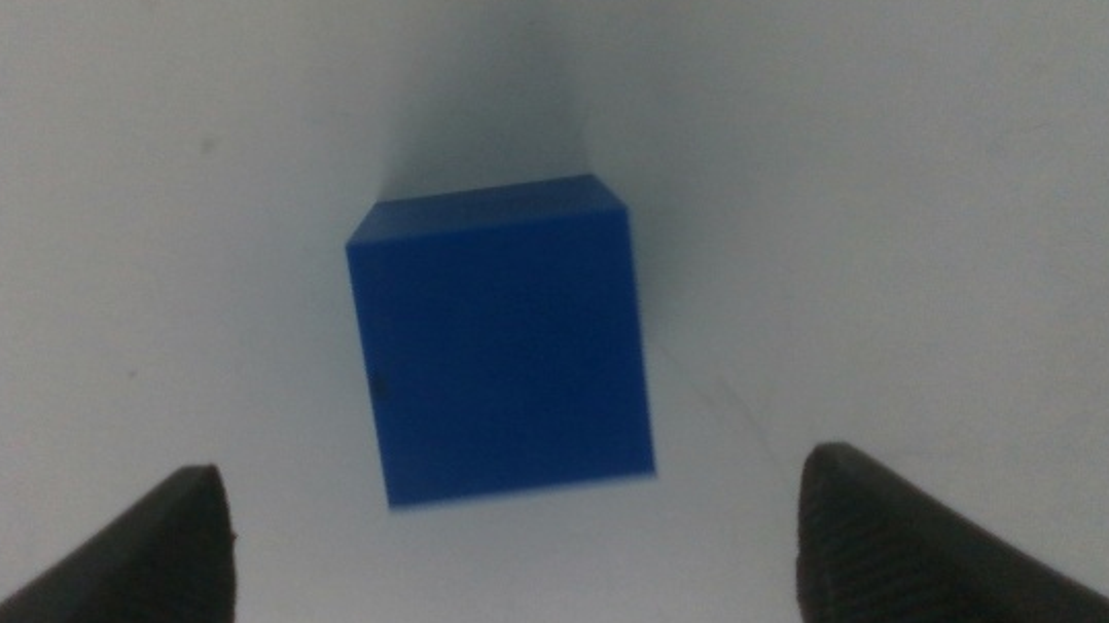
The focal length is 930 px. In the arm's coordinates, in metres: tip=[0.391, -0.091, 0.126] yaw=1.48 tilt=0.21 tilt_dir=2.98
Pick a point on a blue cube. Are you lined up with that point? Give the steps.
Blue cube: pixel (498, 342)
Going straight down, the gripper lands at: (518, 408)
Gap right in the image ~ -0.003 m
Gap up in the image ~ 0.012 m
Image right, in the arm's axes = (cos(yaw), sin(yaw)) = (cos(1.48), sin(1.48)) = (0.091, 0.996)
Image up, in the arm's axes = (-sin(yaw), cos(yaw)) = (-0.996, 0.091)
Move = gap right * image right + gap up * image up = -0.003 * (0.091, 0.996) + 0.012 * (-0.996, 0.091) = (-0.012, -0.002) m
New position = tip + move = (0.391, -0.091) + (-0.012, -0.002) = (0.379, -0.093) m
Length of the move = sqrt((-0.012)**2 + (-0.002)**2) = 0.012 m
Lined up (within 0.02 m)? 0.012 < 0.02, so yes
